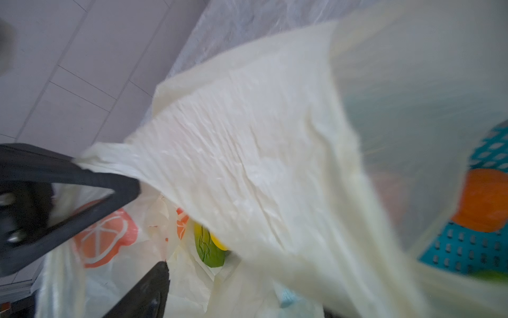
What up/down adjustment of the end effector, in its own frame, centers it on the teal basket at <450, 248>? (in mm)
Go 77 mm down.

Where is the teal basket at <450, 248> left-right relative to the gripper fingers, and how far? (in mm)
That's 231 mm right.

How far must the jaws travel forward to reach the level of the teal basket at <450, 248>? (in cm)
7.6 cm forward.

